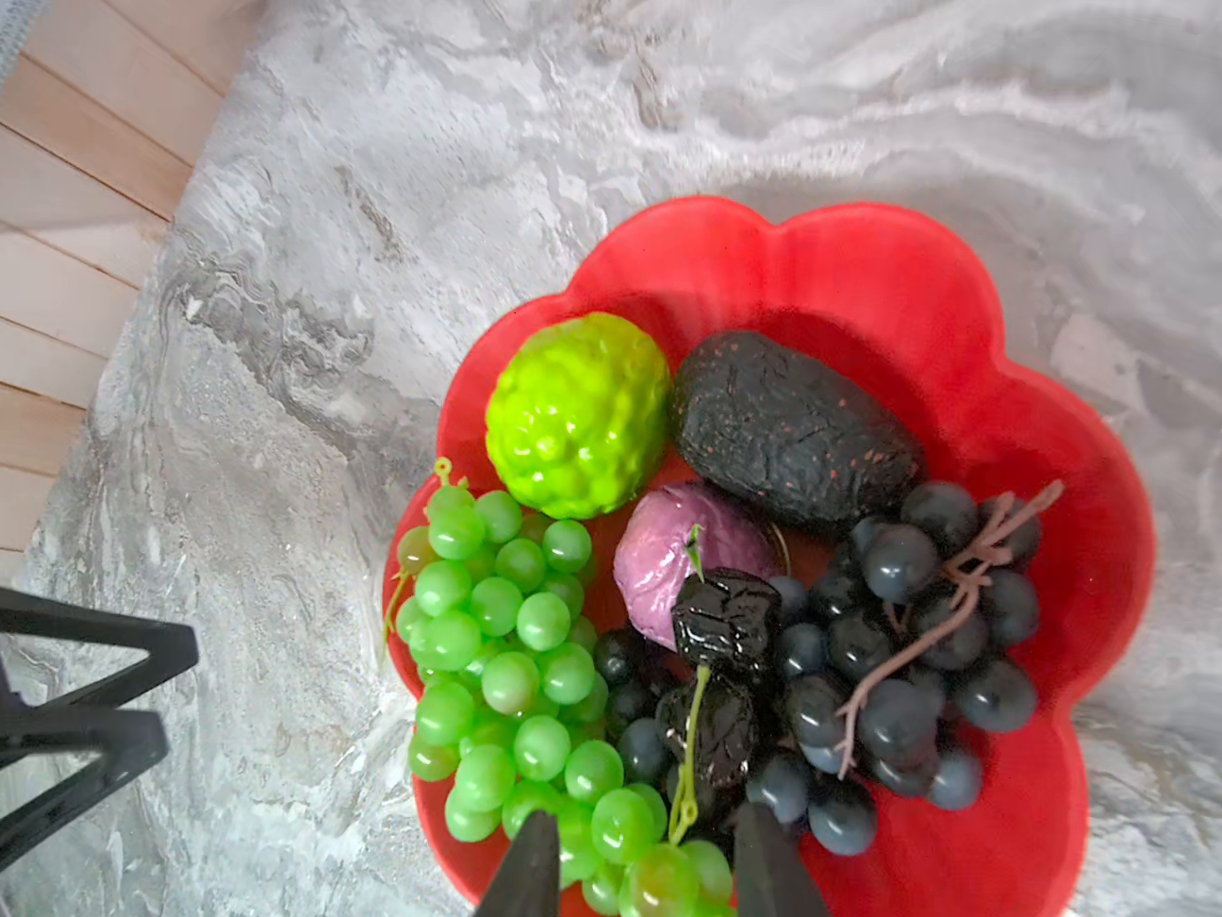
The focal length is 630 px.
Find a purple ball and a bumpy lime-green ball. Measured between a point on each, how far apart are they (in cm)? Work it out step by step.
Purple ball: pixel (675, 555), depth ≈ 20.1 cm
Bumpy lime-green ball: pixel (576, 418), depth ≈ 20.8 cm
Gap in the image plane ≈ 5.2 cm
Depth gap = 20.8 − 20.1 = 0.7 cm
Distance = √(gap in the image plane² + depth gap²) = √(5.2² + 0.7²) = 5.2 cm
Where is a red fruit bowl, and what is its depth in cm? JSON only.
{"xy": [906, 250], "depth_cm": 20.0}
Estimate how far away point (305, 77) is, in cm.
50.4
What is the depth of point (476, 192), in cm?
37.6
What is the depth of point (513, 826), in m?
0.195
